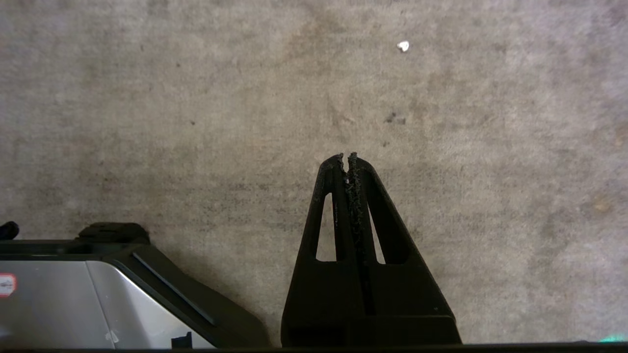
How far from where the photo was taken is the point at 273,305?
0.534 m

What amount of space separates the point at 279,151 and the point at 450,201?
0.990ft

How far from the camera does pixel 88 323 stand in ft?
0.998

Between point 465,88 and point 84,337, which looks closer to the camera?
point 84,337

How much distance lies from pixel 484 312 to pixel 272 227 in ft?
1.274

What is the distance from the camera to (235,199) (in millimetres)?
540

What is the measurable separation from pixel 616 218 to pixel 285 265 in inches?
22.78

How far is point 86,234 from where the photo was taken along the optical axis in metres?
0.442

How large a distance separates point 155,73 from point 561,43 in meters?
0.702

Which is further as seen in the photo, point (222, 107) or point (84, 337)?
point (222, 107)

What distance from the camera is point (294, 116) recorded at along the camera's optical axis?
1.774 ft

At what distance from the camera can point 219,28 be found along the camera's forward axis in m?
0.543

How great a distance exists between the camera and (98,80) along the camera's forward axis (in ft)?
1.784

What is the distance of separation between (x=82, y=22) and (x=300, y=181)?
0.463 m

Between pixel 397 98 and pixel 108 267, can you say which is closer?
pixel 108 267

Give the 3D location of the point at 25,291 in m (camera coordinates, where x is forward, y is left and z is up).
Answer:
(0.305, 0.276, -0.114)

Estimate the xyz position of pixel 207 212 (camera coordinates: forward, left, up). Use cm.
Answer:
(53.9, 17.8, -6.4)

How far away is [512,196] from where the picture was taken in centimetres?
54.0

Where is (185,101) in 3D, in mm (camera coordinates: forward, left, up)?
(542, 217, 124)

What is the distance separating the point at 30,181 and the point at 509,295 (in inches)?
33.10

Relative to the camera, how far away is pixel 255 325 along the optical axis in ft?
1.591
